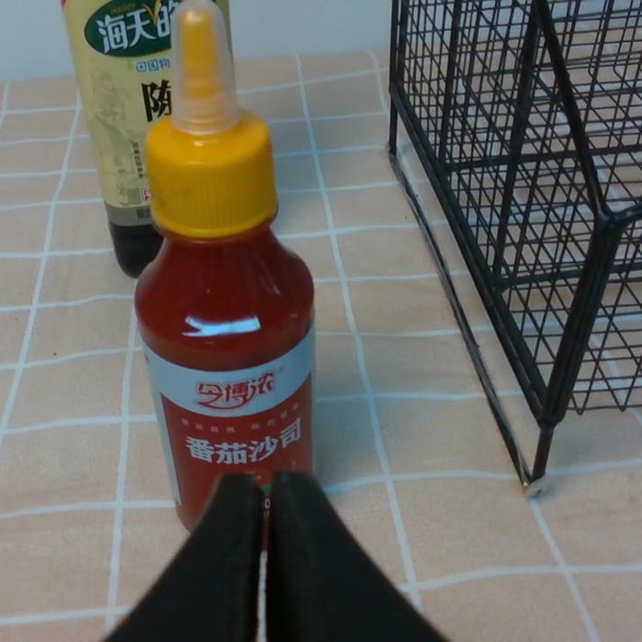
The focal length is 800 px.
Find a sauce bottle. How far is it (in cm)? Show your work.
Pixel: (226, 340)
Opposite edges: (139, 277), (285, 247)
Size in the image = √((285 - 139)² + (277 - 247)²) = 149 px
Physical size ≈ 3.9 cm
Distance = focal length · physical size / size in the image = 800 · 3.9 / 149 = 20.9 cm
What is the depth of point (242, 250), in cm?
19.5
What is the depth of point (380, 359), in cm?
33.5
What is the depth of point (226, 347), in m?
0.198
